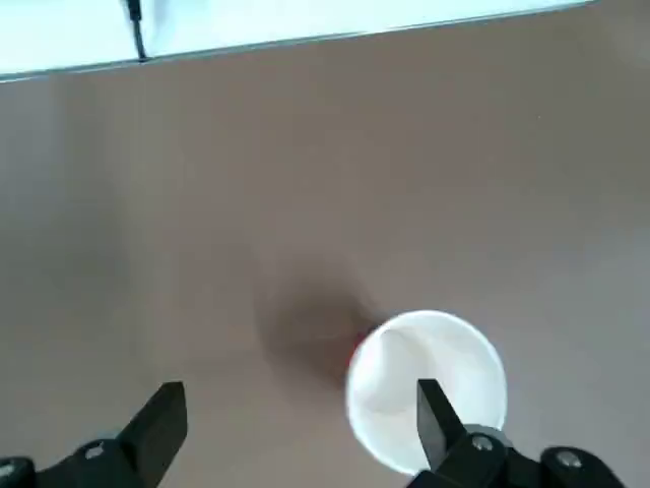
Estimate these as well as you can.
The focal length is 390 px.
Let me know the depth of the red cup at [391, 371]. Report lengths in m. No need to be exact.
0.26
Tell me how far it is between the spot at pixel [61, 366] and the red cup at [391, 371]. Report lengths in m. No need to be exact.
0.21
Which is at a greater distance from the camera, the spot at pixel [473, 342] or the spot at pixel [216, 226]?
spot at pixel [216, 226]
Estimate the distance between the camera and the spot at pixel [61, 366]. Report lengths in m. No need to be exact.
0.25
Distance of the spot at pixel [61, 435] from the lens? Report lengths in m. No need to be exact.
0.24
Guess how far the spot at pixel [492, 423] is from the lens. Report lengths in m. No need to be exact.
0.22
